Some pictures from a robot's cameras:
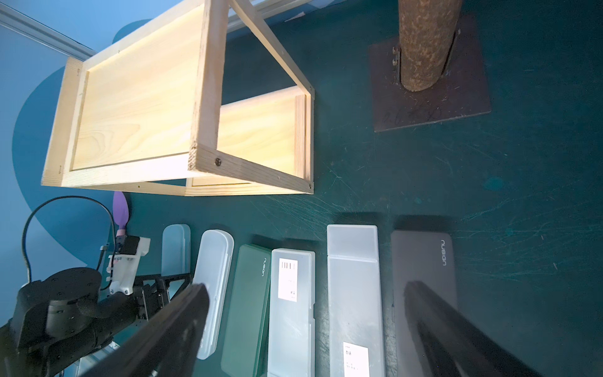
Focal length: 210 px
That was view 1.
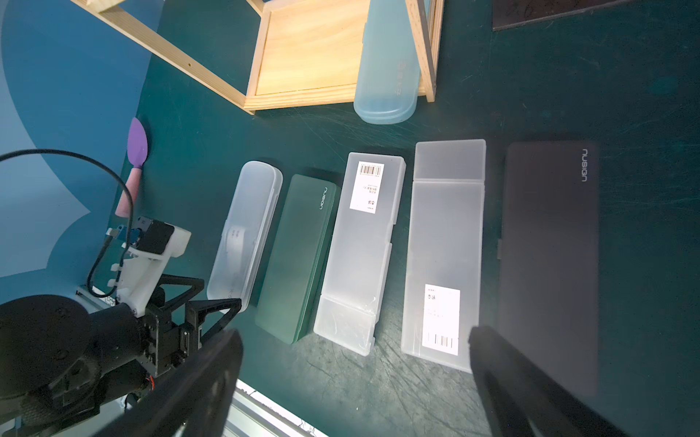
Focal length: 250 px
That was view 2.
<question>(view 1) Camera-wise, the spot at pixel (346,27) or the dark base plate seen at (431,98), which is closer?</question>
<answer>The dark base plate seen at (431,98)</answer>
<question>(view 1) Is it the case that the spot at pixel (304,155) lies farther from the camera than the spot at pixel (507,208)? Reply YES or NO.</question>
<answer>YES</answer>
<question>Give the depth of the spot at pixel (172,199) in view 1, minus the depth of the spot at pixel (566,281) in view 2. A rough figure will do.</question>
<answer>0.31m</answer>
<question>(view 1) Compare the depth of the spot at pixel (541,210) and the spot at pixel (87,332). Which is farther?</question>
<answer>The spot at pixel (87,332)</answer>
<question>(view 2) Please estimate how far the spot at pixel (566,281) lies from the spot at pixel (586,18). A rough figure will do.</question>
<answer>Approx. 0.25m</answer>
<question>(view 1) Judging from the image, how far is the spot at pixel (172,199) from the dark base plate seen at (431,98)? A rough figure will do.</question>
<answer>Approx. 0.57m</answer>
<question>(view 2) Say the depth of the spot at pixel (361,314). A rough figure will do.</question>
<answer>Approx. 0.28m</answer>
